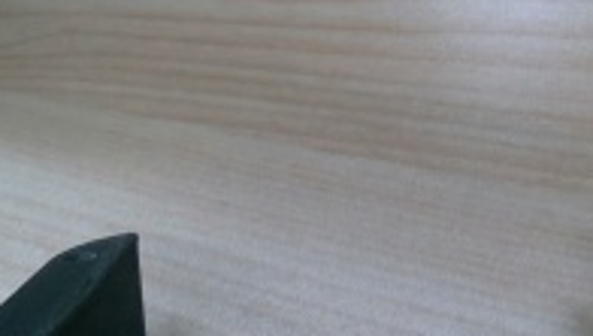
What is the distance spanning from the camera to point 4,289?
0.111 metres

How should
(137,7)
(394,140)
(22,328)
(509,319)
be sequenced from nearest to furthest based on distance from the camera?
(22,328) < (509,319) < (394,140) < (137,7)

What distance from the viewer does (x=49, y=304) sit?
0.230 feet

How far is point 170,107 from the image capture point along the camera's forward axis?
0.130 m

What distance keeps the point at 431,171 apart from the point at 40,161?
2.83 inches

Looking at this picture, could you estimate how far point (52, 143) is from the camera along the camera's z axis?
0.417ft

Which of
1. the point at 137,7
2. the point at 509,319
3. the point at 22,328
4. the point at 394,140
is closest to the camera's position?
the point at 22,328

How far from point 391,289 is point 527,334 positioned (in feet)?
0.075

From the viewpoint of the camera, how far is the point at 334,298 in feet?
0.351

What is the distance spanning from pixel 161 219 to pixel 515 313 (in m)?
0.062

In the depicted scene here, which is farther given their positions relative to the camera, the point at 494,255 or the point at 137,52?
the point at 137,52

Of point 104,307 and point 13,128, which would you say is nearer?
point 104,307

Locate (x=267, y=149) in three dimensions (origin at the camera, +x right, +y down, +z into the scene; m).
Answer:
(-0.005, -0.003, 0.124)

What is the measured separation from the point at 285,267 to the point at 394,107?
0.040m

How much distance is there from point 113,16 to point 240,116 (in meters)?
0.040

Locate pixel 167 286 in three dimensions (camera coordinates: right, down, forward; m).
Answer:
(-0.021, 0.020, 0.109)

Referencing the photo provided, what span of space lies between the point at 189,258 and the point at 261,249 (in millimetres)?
12

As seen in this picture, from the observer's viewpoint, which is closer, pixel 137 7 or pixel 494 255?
pixel 494 255

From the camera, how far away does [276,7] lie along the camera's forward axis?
0.473ft

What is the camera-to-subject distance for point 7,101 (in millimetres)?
133

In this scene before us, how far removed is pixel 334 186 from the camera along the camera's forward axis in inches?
4.69

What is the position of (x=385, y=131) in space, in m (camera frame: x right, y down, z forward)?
(0.017, -0.007, 0.125)

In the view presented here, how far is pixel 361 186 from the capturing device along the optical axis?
4.67 inches
